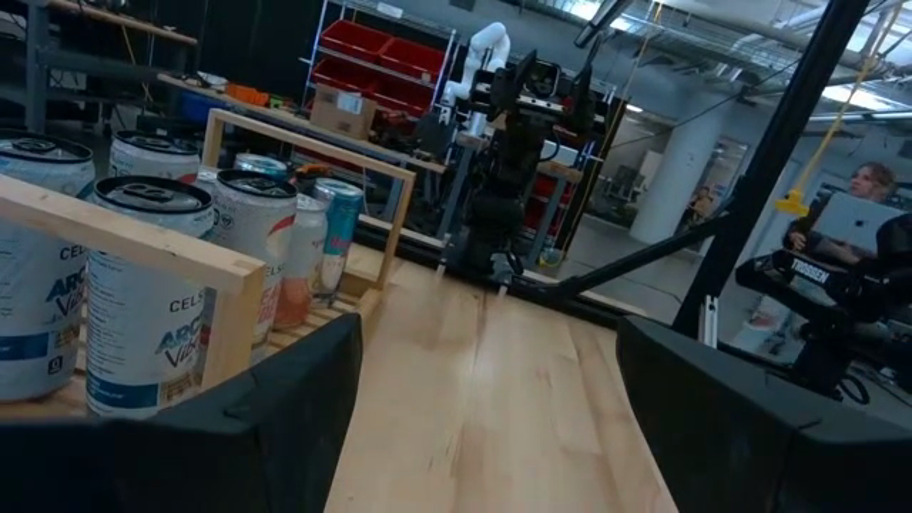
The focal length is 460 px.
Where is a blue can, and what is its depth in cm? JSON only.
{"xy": [337, 193], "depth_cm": 47.6}
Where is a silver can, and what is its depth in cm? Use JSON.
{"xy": [147, 154], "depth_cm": 31.9}
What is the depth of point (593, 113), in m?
0.59
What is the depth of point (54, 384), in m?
0.29
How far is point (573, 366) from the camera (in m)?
0.59
